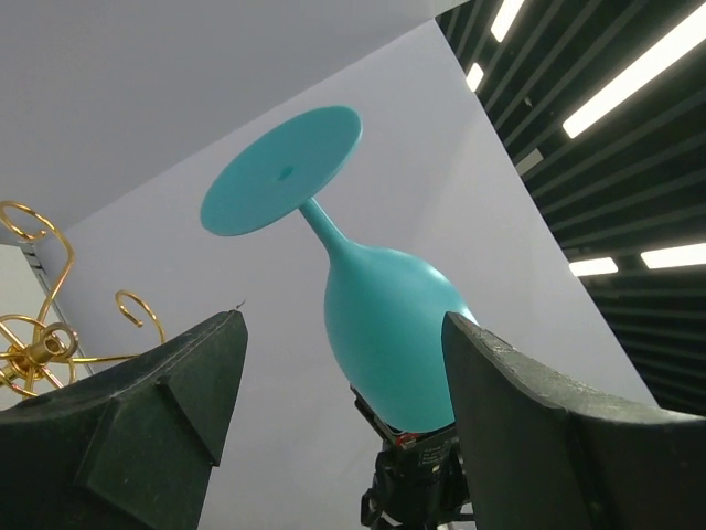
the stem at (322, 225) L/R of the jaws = Left
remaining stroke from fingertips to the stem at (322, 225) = 5.8 centimeters
